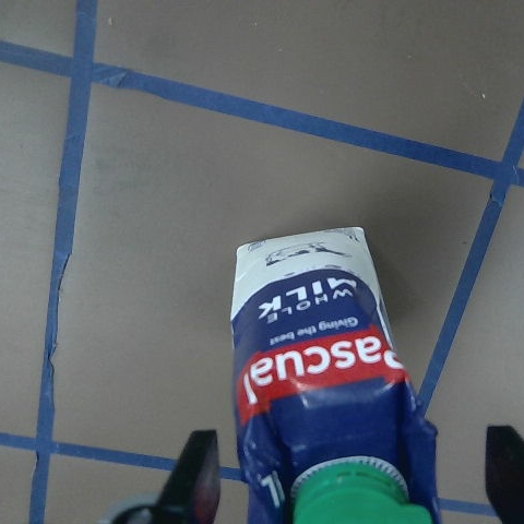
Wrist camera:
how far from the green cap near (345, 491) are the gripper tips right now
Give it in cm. 3.8cm
